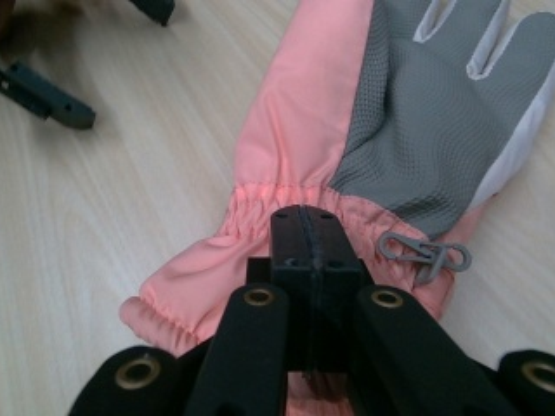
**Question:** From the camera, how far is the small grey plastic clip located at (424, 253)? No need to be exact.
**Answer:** 5 inches.

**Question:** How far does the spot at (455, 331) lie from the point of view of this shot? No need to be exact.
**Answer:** 5 inches.

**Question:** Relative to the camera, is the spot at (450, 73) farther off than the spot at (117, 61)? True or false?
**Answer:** False.

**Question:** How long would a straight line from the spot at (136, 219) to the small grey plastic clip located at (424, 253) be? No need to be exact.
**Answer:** 5 inches.

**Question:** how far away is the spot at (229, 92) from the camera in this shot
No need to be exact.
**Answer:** 8 inches.

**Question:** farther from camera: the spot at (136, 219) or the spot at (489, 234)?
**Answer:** The spot at (136, 219).

